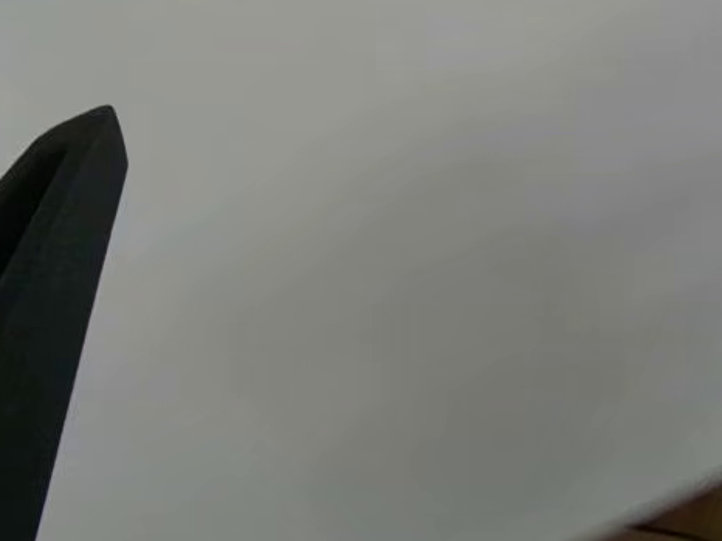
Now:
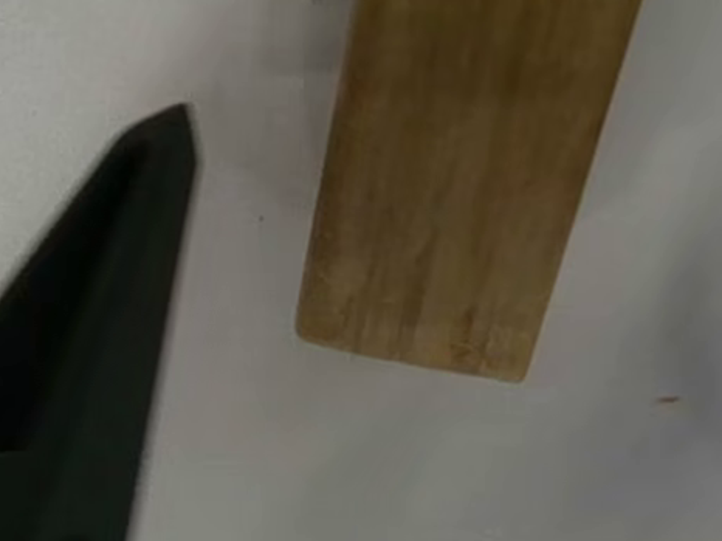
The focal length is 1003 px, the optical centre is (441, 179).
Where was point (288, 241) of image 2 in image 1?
out of view
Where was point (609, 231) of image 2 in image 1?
out of view
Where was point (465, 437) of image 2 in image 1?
out of view
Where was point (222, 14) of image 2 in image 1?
out of view
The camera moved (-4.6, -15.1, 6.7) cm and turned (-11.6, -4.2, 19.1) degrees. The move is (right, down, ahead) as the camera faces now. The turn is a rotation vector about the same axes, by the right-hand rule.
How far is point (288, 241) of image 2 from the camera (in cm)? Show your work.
Match in image 1: out of view, so can't triangulate
Depth by eye ≈ 14.7 cm
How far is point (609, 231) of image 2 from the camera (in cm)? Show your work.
Match in image 1: out of view, so can't triangulate
Depth by eye ≈ 14.5 cm
